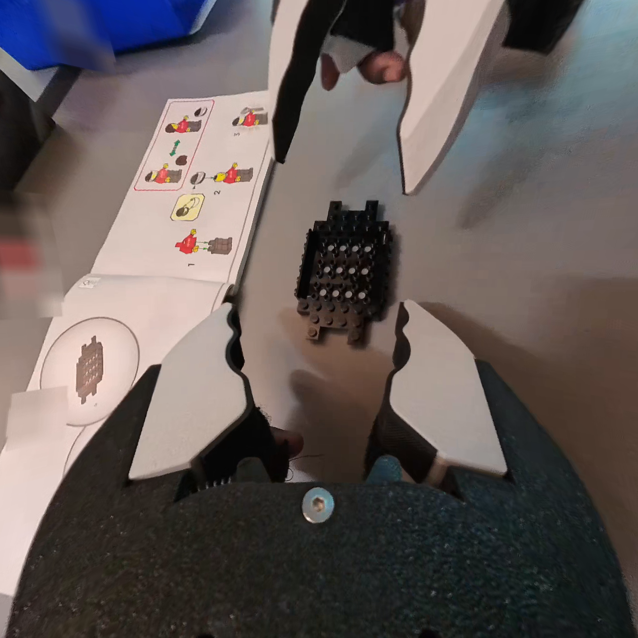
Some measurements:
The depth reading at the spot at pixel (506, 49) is 20.3 centimetres.
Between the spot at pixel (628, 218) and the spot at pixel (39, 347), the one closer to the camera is the spot at pixel (628, 218).
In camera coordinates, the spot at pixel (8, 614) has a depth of 14.1 centimetres.
